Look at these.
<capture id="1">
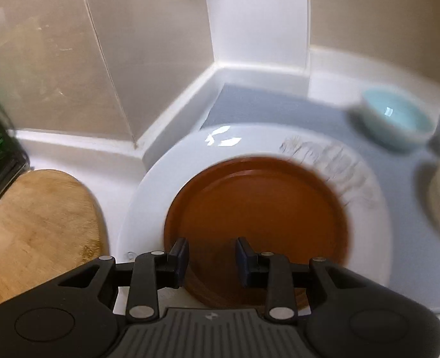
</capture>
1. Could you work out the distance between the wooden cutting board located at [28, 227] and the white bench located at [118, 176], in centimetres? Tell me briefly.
It's about 12.9cm.
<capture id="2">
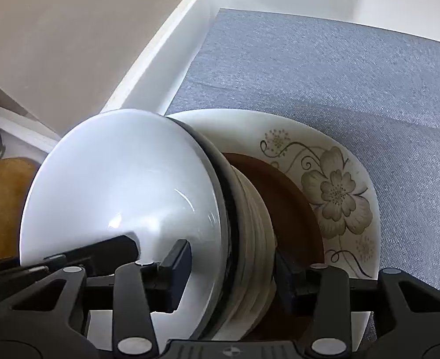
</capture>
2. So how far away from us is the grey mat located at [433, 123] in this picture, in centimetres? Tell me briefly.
20.1cm from the camera.
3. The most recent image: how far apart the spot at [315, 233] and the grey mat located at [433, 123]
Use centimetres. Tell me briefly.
roughly 12.3cm
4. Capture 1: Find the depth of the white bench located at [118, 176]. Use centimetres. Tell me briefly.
It's about 25.2cm away.
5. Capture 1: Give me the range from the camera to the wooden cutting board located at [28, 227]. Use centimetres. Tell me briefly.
Looks like 20.8cm.
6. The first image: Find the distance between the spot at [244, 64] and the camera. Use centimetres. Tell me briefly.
I'd estimate 34.3cm.
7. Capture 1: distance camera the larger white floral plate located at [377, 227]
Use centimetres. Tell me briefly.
15.8cm or so.
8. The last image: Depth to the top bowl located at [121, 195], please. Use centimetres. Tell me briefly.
Roughly 15.9cm from the viewpoint.
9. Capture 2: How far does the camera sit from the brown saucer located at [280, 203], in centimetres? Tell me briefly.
Somewhere near 20.1cm.
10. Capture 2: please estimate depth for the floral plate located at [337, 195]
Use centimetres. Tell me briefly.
18.3cm from the camera.
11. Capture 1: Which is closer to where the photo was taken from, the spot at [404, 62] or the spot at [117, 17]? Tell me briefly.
The spot at [117, 17] is nearer the lens.
